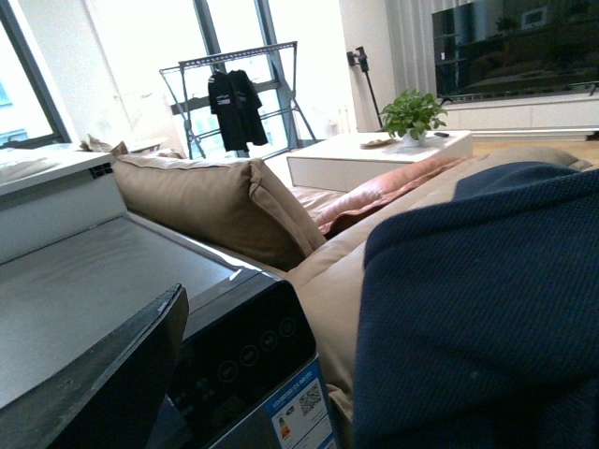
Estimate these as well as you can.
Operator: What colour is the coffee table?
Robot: White
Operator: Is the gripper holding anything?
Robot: It seems to be holding or touching a dark blue cloth.
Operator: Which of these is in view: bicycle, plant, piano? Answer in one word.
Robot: Plant
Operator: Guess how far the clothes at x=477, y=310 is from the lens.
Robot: ~7.3 centimetres
